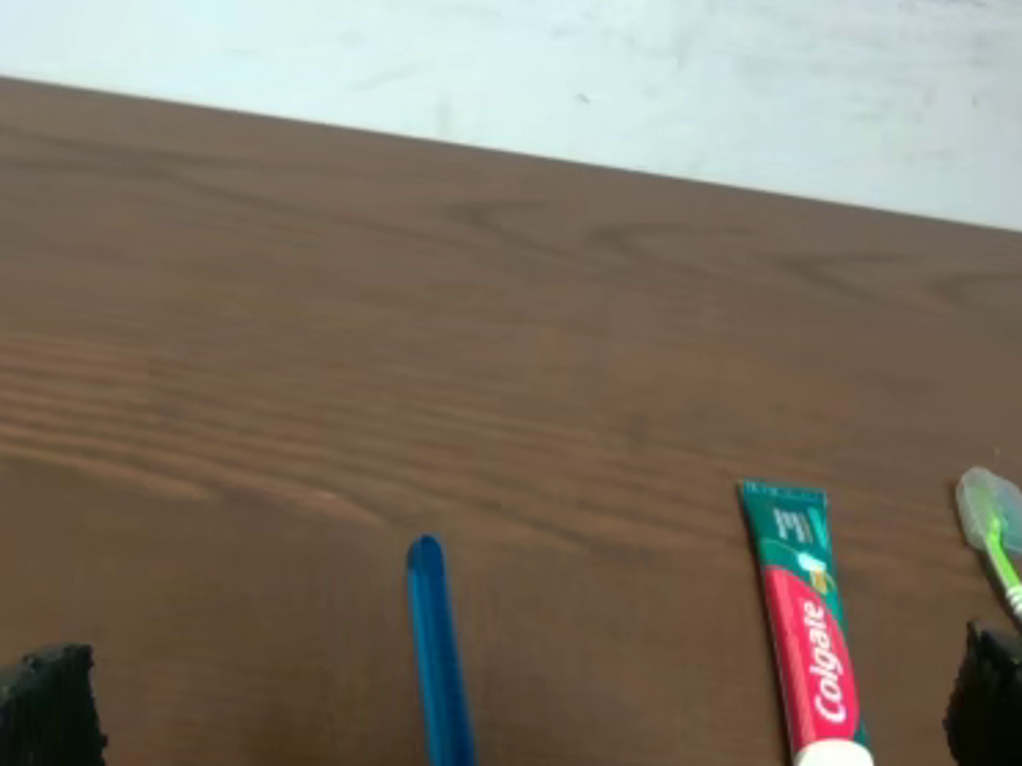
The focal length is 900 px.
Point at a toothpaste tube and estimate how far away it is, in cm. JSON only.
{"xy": [786, 508], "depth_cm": 34.0}
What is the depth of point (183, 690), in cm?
25.9
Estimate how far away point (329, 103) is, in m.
0.583
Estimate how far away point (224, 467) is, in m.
0.334
